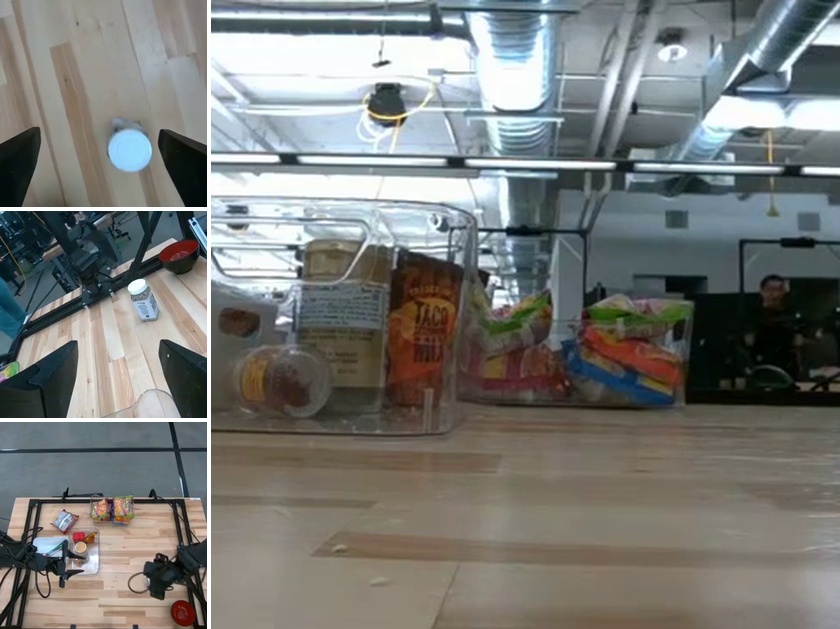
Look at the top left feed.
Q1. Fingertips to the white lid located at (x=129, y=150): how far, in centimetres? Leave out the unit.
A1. 9.2

